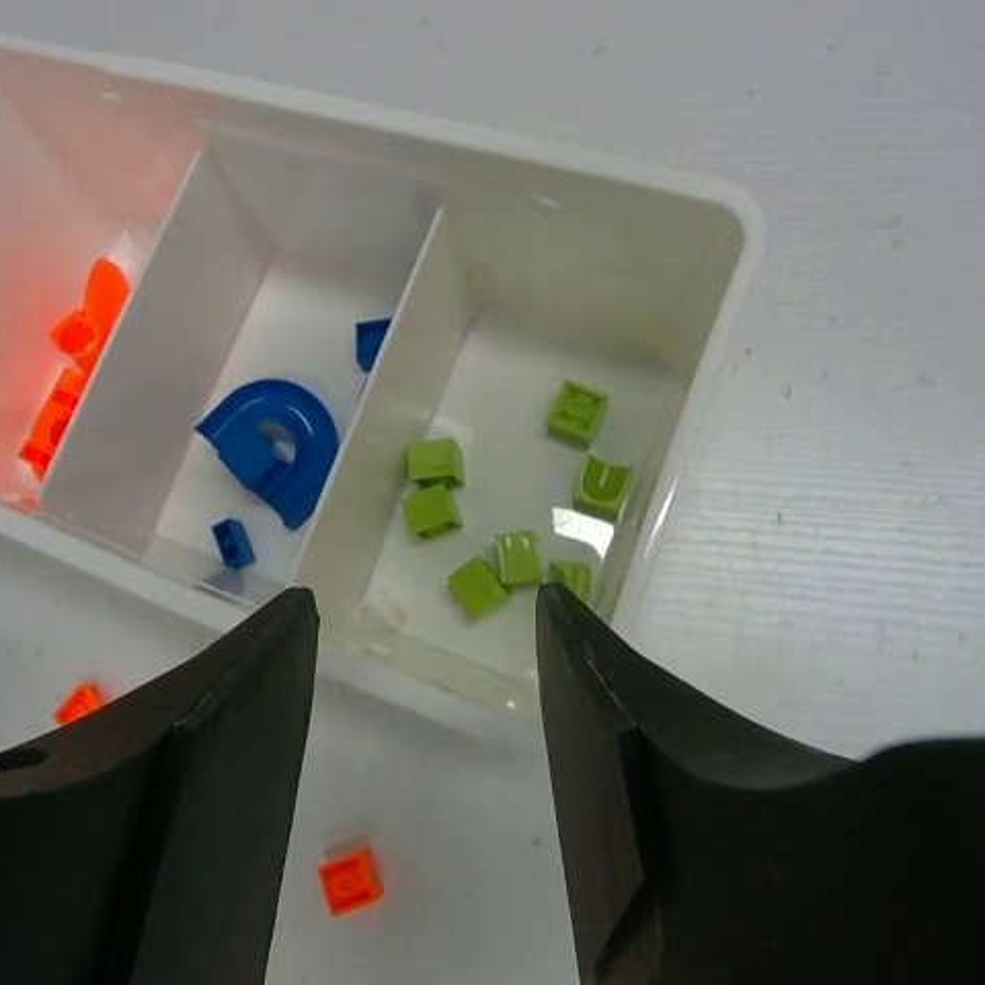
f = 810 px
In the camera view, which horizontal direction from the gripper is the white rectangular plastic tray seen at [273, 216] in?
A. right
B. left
B.
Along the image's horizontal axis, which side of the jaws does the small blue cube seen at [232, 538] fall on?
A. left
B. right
A.
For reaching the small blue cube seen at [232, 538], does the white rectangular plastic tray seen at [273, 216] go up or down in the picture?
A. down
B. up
A.
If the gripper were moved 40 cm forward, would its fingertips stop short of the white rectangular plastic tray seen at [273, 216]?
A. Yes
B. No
B.
